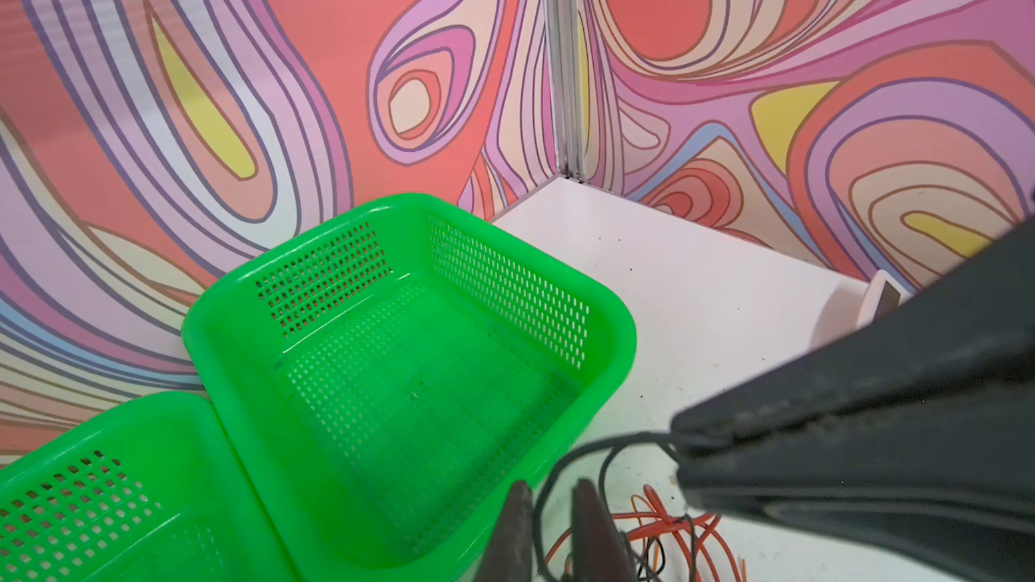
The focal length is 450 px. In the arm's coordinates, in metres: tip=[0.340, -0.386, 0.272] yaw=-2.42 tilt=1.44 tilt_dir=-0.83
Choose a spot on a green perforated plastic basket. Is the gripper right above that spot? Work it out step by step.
Green perforated plastic basket: pixel (410, 359)
Spot straight below the gripper: below the image
Offset right in the image ≈ -0.162 m
Offset up in the image ≈ 0.281 m
Image right, in the arm's axes = (cos(yaw), sin(yaw)) = (cos(-2.42), sin(-2.42)) = (-0.751, -0.661)
Image up, in the arm's axes = (-sin(yaw), cos(yaw)) = (0.661, -0.751)
Move = offset right × image right + offset up × image up = -0.162 × (-0.751, -0.661) + 0.281 × (0.661, -0.751) = (0.307, -0.104) m
Target = tip + move = (0.340, -0.386) + (0.307, -0.104) = (0.647, -0.490) m
Length of the move = √(0.307² + (-0.104)²) = 0.324 m
Lined up (within 0.02 m)? 0.324 ≥ 0.02, so no
